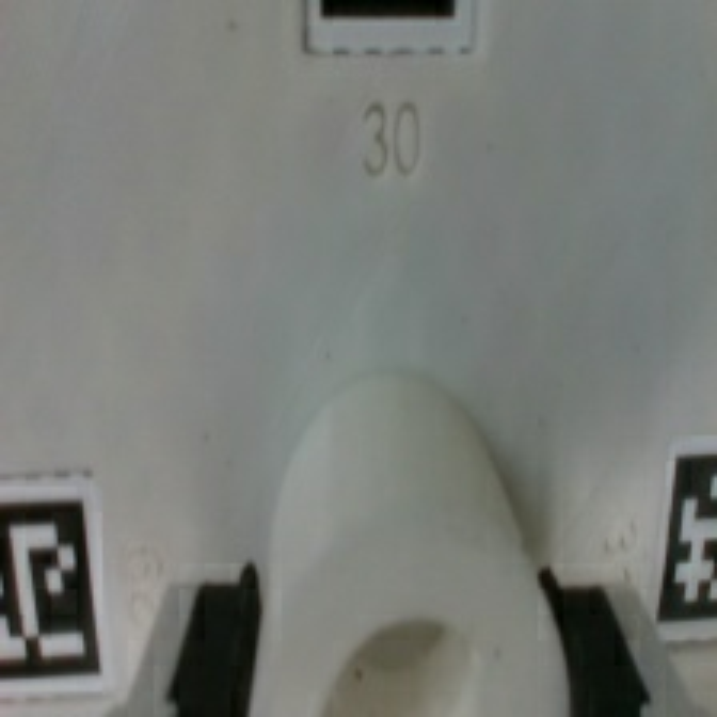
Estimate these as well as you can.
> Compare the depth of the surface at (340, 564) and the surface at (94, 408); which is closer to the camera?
the surface at (340, 564)
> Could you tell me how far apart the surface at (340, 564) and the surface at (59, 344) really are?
2.1 inches
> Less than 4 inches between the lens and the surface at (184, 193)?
yes
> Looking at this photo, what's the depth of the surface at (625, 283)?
3.5 inches
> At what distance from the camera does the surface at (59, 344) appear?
3.3 inches
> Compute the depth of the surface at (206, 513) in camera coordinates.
3.5 inches
